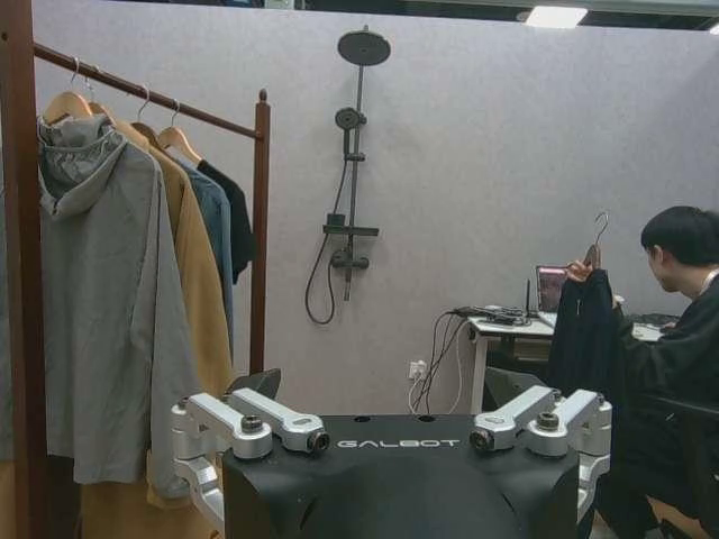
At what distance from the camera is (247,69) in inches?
88.71

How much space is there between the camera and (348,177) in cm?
229.1

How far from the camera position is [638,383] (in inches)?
48.62

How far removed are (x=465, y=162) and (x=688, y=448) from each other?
1.551 metres

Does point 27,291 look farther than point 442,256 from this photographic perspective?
No

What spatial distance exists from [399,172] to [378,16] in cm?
76.4

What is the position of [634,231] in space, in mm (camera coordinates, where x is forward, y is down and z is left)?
(2276, -225, -1408)

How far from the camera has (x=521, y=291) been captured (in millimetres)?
2330

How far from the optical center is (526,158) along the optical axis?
2264mm

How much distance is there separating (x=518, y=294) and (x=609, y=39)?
135.6cm

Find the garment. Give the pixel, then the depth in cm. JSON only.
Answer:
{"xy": [583, 338], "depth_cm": 112.0}

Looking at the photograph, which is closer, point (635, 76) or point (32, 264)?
point (32, 264)

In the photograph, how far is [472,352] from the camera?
2341 mm

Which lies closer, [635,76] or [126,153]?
[126,153]

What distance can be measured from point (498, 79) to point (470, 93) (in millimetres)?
158

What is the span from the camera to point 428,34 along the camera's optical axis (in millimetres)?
2216

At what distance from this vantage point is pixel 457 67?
2228 mm

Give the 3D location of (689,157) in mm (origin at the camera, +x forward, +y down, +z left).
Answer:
(2242, -602, -1670)
